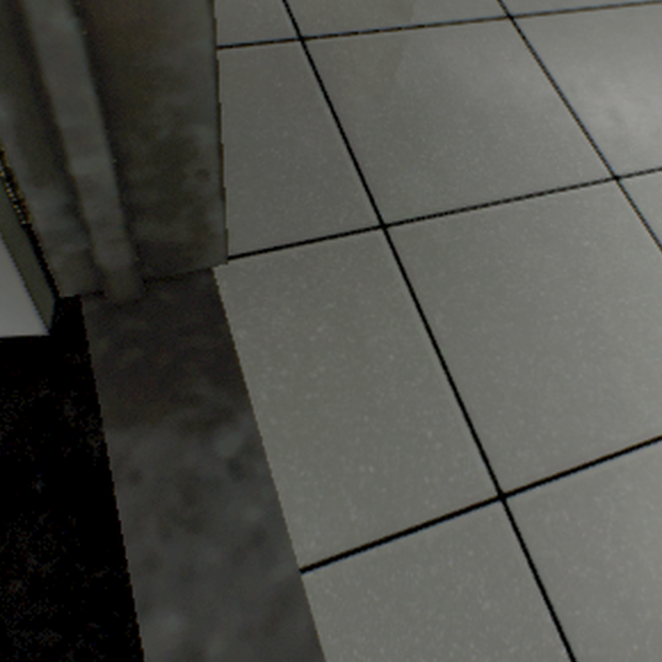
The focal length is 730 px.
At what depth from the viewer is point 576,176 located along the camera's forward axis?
1.37 m

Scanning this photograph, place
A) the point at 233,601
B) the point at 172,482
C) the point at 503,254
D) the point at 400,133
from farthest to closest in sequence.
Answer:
the point at 400,133 > the point at 503,254 > the point at 172,482 > the point at 233,601

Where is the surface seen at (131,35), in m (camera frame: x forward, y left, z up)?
(0.78, 0.21, 0.32)

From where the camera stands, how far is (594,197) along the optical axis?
135 cm

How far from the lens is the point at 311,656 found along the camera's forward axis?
95 cm

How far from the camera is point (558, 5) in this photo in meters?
1.64

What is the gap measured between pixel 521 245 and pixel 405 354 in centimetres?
32

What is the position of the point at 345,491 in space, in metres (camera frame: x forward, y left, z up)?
(1.05, -0.03, -0.22)

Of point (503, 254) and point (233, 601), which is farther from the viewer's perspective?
point (503, 254)

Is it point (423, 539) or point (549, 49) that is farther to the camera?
point (549, 49)

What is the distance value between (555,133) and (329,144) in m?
0.47

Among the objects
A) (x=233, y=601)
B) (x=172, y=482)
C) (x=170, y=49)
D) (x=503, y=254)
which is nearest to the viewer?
(x=170, y=49)

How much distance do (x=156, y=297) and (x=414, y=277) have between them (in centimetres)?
41

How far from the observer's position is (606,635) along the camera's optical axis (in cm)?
98

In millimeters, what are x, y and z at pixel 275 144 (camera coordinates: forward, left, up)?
(1347, 97, 348)

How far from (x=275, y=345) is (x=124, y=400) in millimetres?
225

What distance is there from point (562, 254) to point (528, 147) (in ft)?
0.86

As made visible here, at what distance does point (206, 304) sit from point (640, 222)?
2.68 feet

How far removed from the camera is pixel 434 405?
3.68ft

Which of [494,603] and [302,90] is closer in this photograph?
[494,603]

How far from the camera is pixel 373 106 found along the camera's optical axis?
1.42 metres

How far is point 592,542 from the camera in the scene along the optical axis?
103cm

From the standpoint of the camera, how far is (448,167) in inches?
53.4
